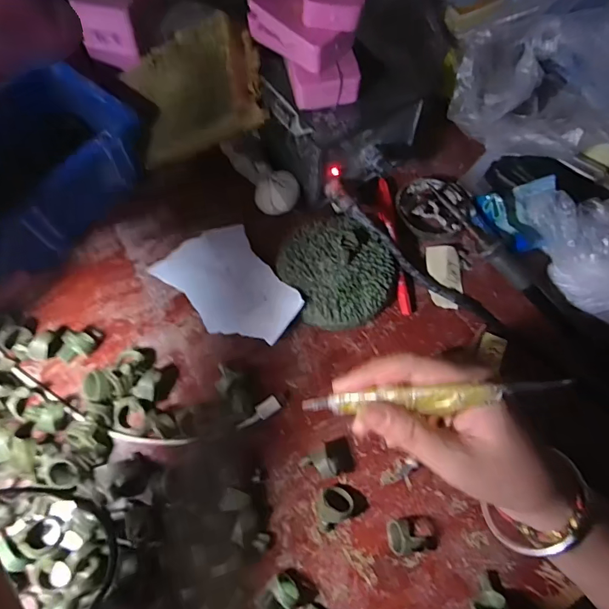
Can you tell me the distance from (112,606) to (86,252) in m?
0.283

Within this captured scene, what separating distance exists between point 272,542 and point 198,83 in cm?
37.8

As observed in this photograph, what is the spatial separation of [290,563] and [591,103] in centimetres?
47.1

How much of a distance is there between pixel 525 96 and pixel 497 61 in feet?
0.172

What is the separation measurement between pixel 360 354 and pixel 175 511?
0.188 metres

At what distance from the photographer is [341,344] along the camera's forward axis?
38.3 centimetres

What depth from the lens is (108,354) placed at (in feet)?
1.207

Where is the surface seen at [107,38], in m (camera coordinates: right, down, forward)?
(-0.182, -0.246, 0.391)

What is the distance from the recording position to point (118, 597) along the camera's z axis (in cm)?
30.7

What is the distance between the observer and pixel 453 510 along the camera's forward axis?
34.2cm

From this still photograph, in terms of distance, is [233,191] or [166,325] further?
[233,191]

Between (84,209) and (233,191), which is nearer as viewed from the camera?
(84,209)

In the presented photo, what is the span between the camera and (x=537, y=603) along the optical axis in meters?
0.326

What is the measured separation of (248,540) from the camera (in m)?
0.312

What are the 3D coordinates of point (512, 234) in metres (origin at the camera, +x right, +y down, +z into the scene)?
(0.191, -0.065, 0.404)

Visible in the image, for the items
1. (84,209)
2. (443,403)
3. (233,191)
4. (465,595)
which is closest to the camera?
(443,403)

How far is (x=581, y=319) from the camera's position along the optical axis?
38.7cm

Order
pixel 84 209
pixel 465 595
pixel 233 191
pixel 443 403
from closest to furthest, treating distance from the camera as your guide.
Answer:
1. pixel 443 403
2. pixel 465 595
3. pixel 84 209
4. pixel 233 191

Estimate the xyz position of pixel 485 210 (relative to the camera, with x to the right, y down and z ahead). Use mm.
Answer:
(172, -90, 417)

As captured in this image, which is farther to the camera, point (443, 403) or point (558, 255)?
point (558, 255)

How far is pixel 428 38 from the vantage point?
0.460 m

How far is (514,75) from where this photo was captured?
1.403 feet

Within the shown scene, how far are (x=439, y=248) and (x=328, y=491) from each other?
0.237m
